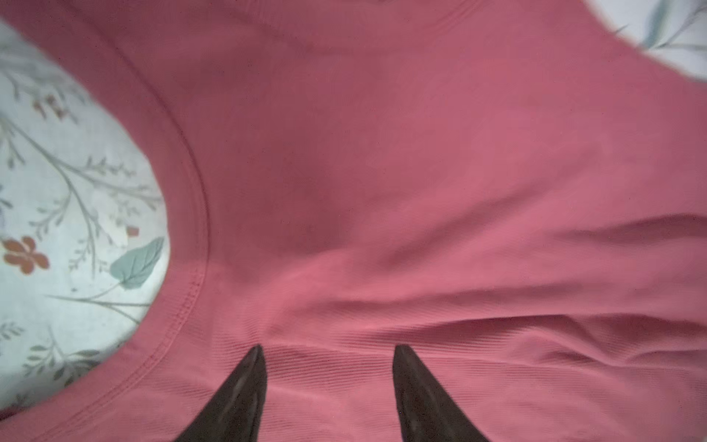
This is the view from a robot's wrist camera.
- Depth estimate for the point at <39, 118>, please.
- 11.0 centimetres
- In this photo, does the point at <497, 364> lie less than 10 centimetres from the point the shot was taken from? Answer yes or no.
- no
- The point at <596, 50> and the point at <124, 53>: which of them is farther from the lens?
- the point at <596, 50>
